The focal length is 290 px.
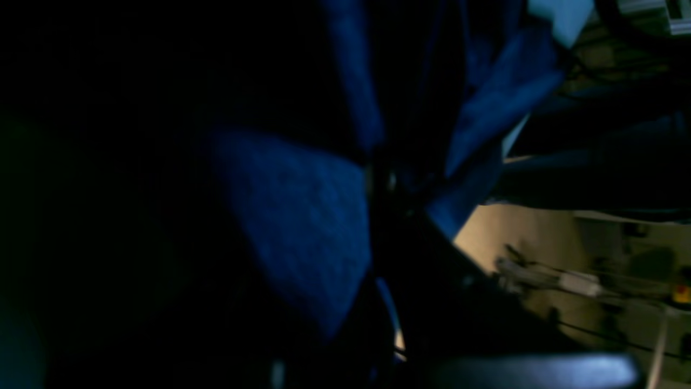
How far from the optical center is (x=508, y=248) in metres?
1.861

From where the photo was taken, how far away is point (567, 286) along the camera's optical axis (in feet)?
5.371

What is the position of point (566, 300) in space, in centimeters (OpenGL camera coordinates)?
(160.7, -76.9, -217.8)

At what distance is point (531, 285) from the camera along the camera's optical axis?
5.898ft

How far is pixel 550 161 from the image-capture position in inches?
26.86

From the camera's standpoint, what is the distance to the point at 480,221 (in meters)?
1.646

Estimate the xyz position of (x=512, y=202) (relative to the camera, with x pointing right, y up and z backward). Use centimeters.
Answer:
(44.2, -1.2, -80.4)

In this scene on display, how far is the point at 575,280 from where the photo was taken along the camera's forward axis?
1.621 m

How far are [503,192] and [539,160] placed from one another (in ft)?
0.385

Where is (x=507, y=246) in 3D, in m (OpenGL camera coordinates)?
(0.988, -0.307, -1.851)

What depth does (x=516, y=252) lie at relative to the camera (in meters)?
1.922

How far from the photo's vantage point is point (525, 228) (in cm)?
197.6

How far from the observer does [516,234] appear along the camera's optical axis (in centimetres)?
191.0
